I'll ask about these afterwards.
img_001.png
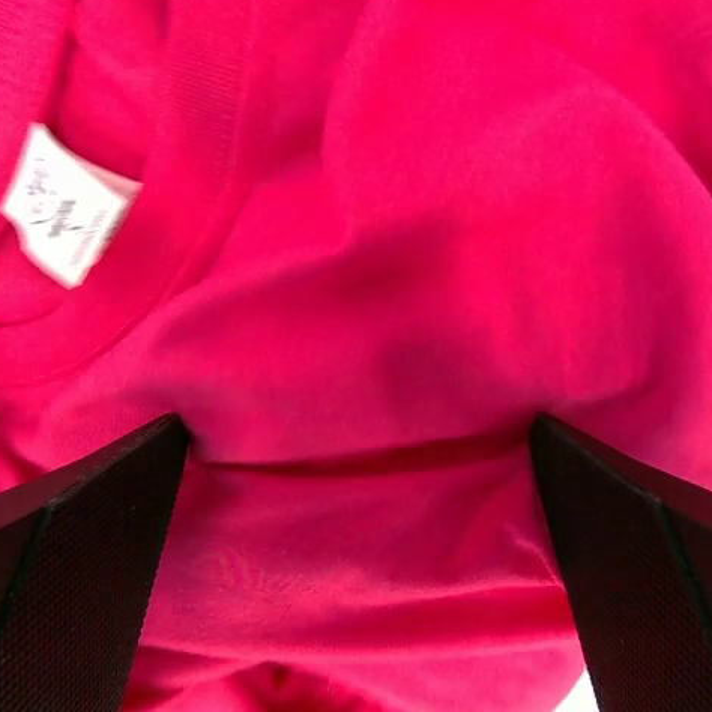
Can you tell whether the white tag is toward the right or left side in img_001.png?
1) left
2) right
1) left
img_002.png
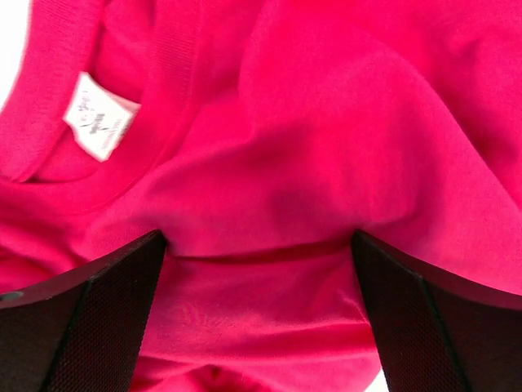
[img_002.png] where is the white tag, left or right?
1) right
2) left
2) left
